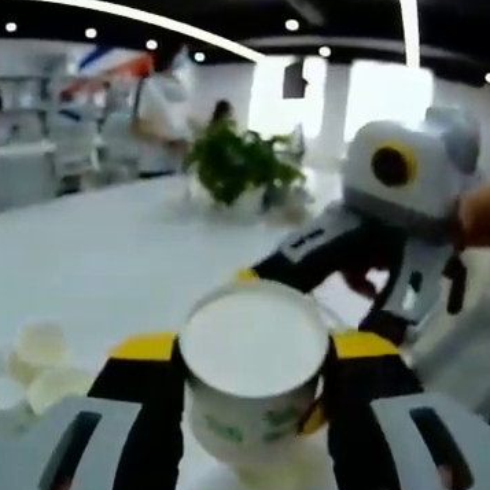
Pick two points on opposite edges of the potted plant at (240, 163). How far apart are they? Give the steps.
Real size ≈ 28.3 cm
Edge pixels: (206, 189), (279, 135)
Size in pixels = sqrt((279 - 206)^2 + (189 - 135)^2) = 91 px
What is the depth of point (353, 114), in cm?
502.1
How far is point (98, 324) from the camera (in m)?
0.404
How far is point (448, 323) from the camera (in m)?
0.411
